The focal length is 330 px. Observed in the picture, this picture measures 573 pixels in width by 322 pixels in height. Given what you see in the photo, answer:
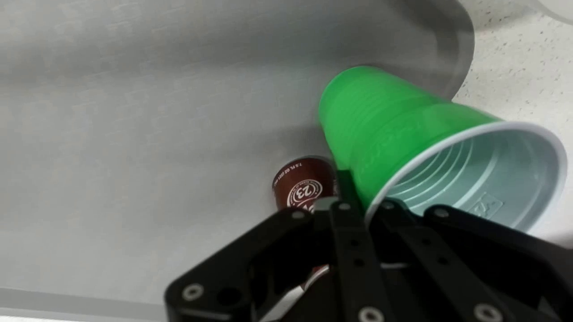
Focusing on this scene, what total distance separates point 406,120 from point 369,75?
7.5 cm

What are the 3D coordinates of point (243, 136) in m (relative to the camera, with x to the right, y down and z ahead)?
(-0.036, -0.016, 0.252)

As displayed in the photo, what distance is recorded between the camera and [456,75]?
0.814 feet

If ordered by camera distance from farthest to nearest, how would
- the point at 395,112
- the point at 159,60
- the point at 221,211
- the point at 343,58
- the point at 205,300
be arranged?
the point at 221,211 → the point at 343,58 → the point at 159,60 → the point at 395,112 → the point at 205,300

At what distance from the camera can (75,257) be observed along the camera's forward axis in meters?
0.289

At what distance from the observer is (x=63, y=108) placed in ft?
0.682

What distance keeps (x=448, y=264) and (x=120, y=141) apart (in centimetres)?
22.0

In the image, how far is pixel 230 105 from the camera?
234 millimetres

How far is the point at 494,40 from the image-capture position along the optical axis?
0.256 metres

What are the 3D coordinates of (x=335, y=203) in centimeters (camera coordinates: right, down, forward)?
(1.8, 1.8, 12.7)

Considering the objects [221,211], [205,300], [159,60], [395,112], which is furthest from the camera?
[221,211]

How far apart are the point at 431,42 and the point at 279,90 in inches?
4.61

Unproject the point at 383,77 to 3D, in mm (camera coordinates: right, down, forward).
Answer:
(58, -49, 201)

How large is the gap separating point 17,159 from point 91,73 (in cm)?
8.6

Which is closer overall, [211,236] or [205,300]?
[205,300]

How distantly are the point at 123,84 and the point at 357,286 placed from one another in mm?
193

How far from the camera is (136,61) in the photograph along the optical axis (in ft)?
0.659

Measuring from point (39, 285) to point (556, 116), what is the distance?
0.522 m

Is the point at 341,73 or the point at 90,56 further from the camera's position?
the point at 341,73

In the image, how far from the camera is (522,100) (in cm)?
30.3

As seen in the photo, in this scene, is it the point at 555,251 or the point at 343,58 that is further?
the point at 343,58

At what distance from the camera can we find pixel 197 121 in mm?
235

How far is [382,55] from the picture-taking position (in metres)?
0.238
